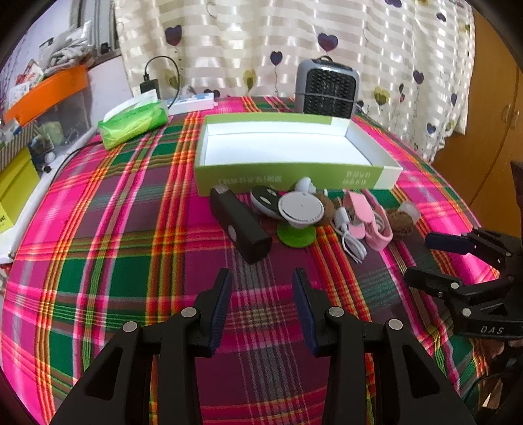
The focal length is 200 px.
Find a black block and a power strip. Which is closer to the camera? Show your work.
Black block: at (240, 225), depth ≈ 13.9 cm
Power strip: at (193, 103), depth ≈ 37.1 cm
Comparison: 13.9 < 37.1
Closer: black block
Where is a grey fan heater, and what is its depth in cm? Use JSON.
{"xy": [325, 88], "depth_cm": 28.4}
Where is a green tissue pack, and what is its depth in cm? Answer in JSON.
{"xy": [134, 122], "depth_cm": 27.8}
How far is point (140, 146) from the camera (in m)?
0.269
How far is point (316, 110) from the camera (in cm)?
31.4
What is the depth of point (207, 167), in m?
0.169
